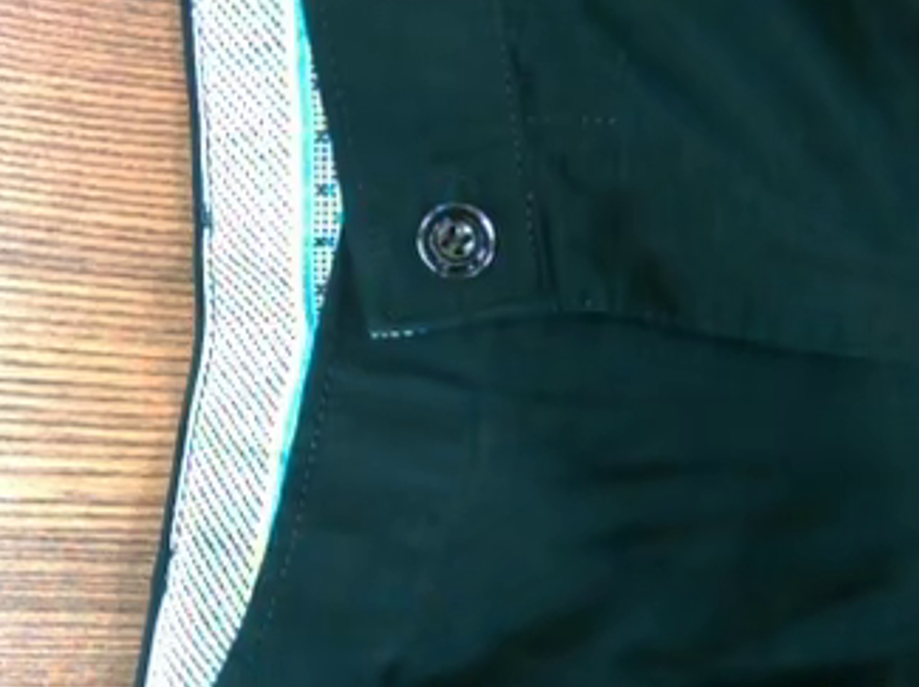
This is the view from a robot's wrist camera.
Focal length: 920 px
Q: width check, the button at pixel <453, 224> vs 3 cm: is it wider
A: no
Q: If I'm looking through this camera, how far away is the black cloth, in centimeters? Digits only.
A: 23.0
Q: What distance separates the button at pixel <453, 224> from the camera, in centimeters? Digits only.
A: 19.1
